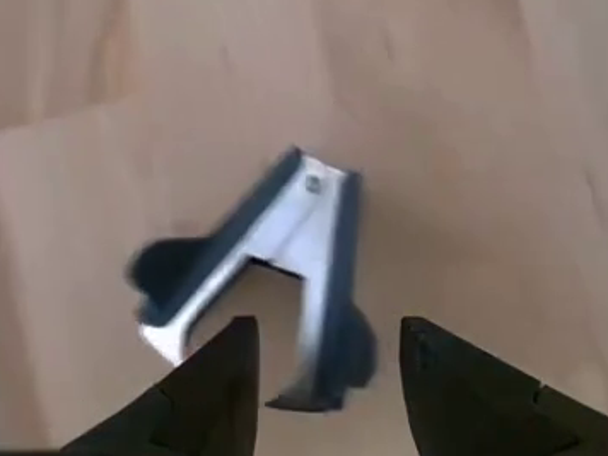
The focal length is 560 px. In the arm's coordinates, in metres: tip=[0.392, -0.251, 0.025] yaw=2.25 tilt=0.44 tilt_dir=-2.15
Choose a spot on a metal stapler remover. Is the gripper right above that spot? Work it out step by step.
Metal stapler remover: pixel (287, 229)
Where the gripper would land: (333, 346)
Error right in the picture ~ -0.009 m
Error up in the picture ~ 0.023 m
Picture right, in the arm's axes = (cos(yaw), sin(yaw)) = (cos(2.25), sin(2.25)) = (-0.628, 0.778)
Picture up, in the arm's axes = (-sin(yaw), cos(yaw)) = (-0.778, -0.628)
Move = error right * picture right + error up * picture up = -0.009 * (-0.628, 0.778) + 0.023 * (-0.778, -0.628) = (-0.012, -0.021) m
New position = tip + move = (0.392, -0.251) + (-0.012, -0.021) = (0.380, -0.272) m
Distance to move = sqrt((-0.012)**2 + (-0.021)**2) = 0.024 m
Lined up (within 0.02 m)? 0.024 >= 0.02, so no
